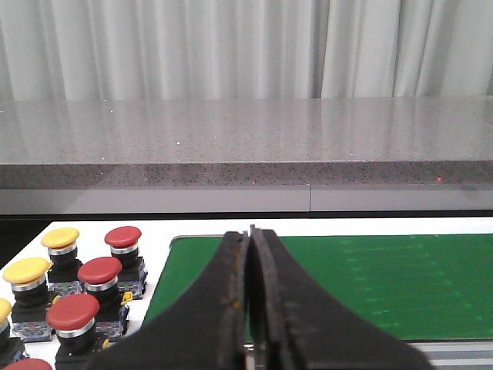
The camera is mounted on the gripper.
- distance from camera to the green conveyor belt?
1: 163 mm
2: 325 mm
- 2: 325 mm
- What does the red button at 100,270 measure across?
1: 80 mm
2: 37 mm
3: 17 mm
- 2: 37 mm
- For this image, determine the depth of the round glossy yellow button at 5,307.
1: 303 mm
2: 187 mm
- 1: 303 mm
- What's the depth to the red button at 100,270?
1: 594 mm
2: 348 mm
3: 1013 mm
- 2: 348 mm
